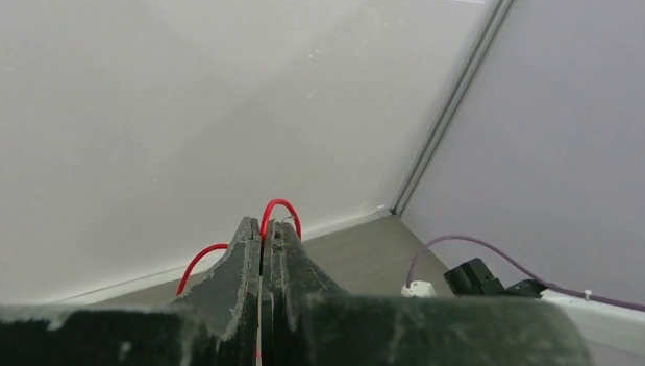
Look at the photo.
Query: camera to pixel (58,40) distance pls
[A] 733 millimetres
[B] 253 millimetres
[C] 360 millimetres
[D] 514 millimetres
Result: D
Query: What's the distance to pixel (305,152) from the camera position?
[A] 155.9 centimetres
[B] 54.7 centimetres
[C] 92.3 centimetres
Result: C
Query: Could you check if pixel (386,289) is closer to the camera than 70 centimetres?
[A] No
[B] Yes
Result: A
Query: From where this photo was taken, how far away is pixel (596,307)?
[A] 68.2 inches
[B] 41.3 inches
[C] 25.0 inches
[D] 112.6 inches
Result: C
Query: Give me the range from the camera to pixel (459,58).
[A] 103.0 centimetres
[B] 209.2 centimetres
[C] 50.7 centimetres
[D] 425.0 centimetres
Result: A
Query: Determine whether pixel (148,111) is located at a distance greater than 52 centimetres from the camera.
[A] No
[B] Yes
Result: B
